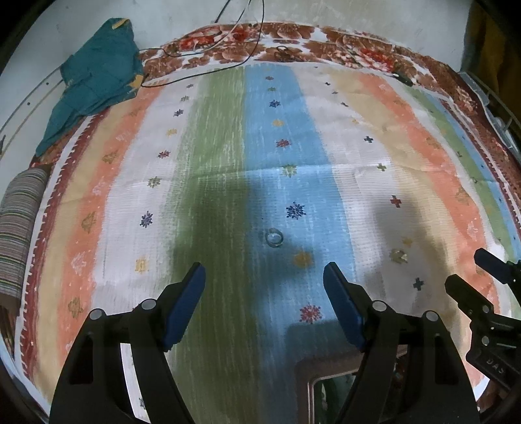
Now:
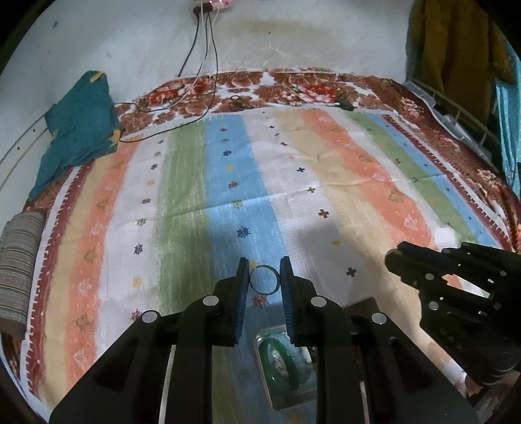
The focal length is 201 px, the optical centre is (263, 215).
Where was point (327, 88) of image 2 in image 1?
[384, 57]
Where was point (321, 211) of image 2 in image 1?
[394, 198]
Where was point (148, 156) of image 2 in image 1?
[173, 102]
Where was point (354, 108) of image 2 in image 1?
[412, 84]
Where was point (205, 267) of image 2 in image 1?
[238, 256]
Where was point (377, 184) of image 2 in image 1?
[445, 176]
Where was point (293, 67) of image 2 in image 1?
[346, 28]
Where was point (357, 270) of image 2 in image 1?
[425, 282]
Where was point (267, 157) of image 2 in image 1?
[326, 116]
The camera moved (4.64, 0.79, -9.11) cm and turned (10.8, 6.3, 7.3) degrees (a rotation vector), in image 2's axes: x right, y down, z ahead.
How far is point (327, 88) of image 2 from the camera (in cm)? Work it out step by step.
Match in image 1: (384, 57)
Lens distortion: too large to triangulate
Depth by eye ≈ 71.9 cm
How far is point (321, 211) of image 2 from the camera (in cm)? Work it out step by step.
Match in image 1: (394, 198)
Lens distortion: too large to triangulate
Depth by eye ≈ 34.4 cm
